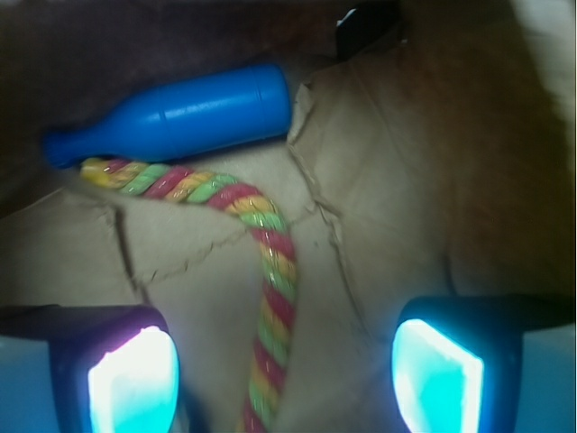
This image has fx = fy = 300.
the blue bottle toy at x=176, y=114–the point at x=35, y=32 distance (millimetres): 58
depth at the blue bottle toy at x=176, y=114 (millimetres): 130
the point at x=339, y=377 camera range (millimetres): 156
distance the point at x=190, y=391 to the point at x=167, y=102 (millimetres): 138
